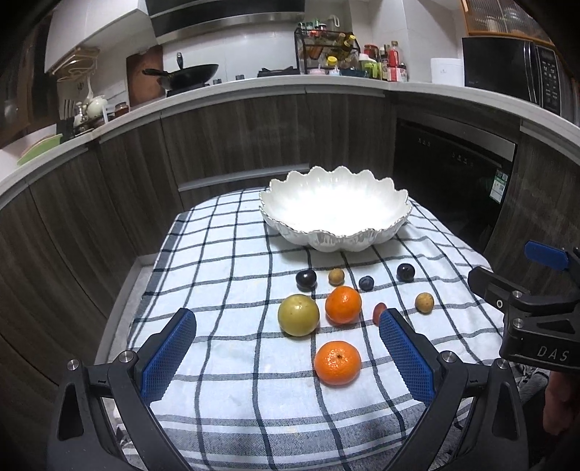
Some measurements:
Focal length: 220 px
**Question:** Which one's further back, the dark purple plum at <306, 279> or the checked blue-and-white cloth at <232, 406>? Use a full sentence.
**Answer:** Out of the dark purple plum at <306, 279> and the checked blue-and-white cloth at <232, 406>, the one further from the camera is the dark purple plum.

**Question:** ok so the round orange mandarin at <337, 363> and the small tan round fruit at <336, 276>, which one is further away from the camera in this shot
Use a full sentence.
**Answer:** Between the round orange mandarin at <337, 363> and the small tan round fruit at <336, 276>, the one lying at greater depth is the small tan round fruit.

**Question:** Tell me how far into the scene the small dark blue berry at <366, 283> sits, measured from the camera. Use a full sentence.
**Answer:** The small dark blue berry at <366, 283> has a depth from the camera of 28.9 centimeters.

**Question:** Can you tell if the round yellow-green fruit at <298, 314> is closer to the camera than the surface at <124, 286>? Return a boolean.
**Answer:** True

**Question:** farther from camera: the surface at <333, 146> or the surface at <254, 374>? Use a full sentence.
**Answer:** Of the two, the surface at <333, 146> and the surface at <254, 374>, the farther is the surface at <333, 146>.

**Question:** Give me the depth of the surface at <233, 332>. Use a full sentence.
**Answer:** The distance from the camera to the surface at <233, 332> comes out to 25.5 centimeters.

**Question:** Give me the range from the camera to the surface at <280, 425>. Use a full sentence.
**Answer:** Along the camera's viewing axis, the surface at <280, 425> is 16.0 centimeters out.

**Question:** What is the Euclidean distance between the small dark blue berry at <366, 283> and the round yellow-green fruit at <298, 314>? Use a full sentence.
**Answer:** Taking depth into account, the small dark blue berry at <366, 283> and the round yellow-green fruit at <298, 314> are 11.7 centimeters apart.

